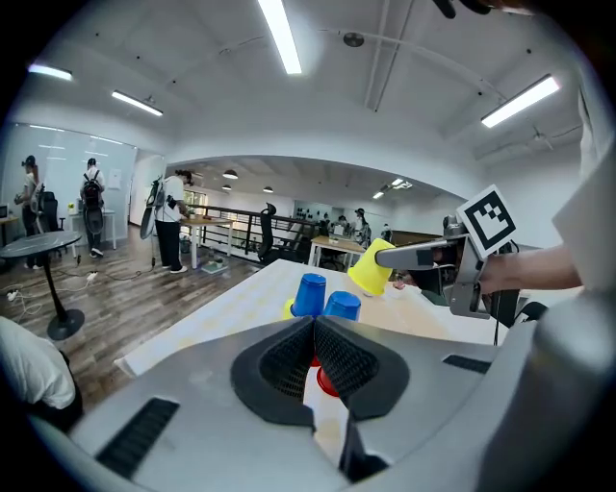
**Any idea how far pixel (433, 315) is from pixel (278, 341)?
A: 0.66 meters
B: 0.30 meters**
A

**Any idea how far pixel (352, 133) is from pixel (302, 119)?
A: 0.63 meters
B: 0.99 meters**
B

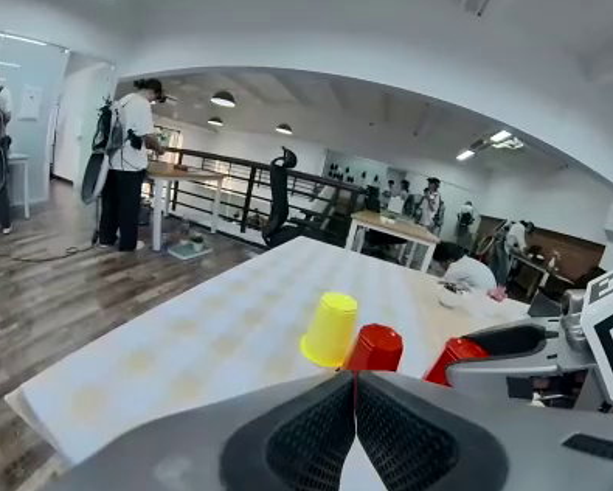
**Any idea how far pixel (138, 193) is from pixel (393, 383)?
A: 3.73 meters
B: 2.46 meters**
B

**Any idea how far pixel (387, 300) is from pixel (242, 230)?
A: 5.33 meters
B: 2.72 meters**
B

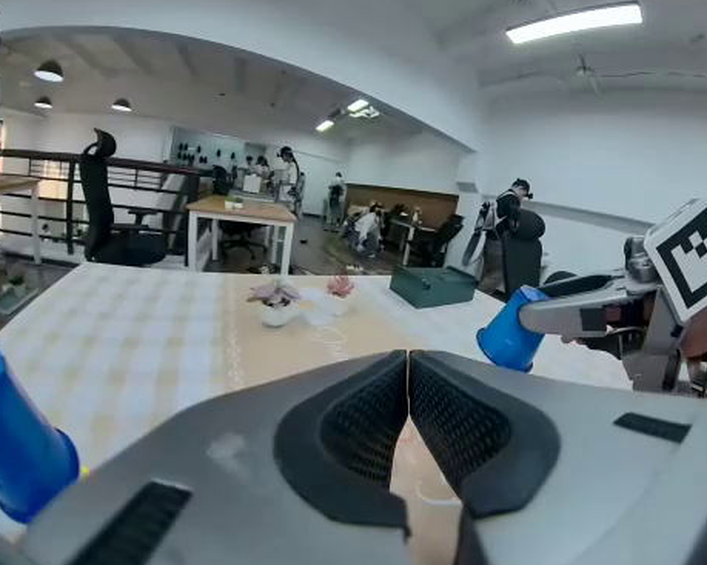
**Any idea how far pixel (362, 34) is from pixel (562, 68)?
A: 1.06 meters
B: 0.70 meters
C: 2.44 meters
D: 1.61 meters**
C

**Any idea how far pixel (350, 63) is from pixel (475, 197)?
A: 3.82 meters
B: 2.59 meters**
B

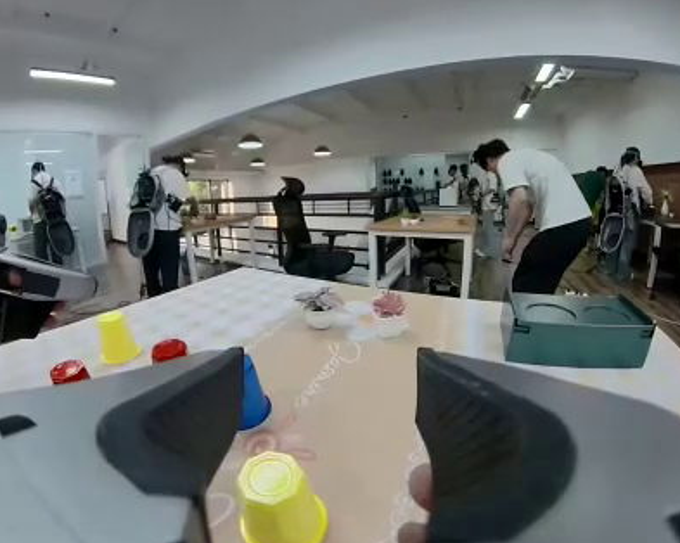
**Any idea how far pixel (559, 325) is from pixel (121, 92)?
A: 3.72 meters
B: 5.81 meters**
B

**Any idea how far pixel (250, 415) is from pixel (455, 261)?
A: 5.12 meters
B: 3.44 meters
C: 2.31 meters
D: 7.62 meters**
B

